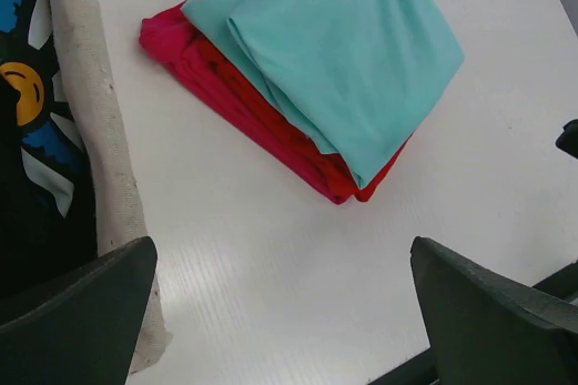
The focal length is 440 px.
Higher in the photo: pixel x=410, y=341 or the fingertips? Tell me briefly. In the photo, the fingertips appear higher than pixel x=410, y=341.
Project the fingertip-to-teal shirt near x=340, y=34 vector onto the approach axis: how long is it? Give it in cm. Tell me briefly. 27.3 cm ahead.
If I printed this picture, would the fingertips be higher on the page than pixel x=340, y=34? No.
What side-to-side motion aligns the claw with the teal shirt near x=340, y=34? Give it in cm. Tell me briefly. Around 4.8 cm to the right.
